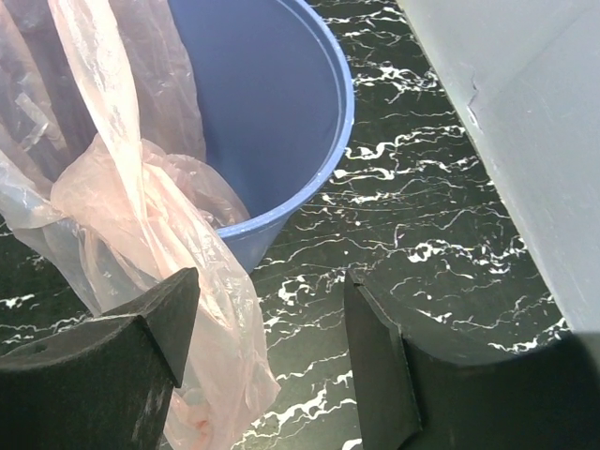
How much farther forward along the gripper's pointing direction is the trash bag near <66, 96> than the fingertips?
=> 195 mm.
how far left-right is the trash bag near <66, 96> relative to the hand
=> Left 160 mm.
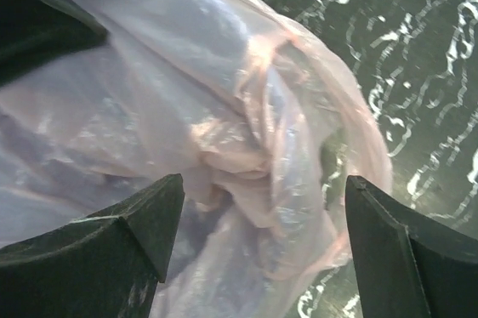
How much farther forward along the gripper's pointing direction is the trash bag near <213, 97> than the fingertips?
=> 67 mm.
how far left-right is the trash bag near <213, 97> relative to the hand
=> Left 29 mm.
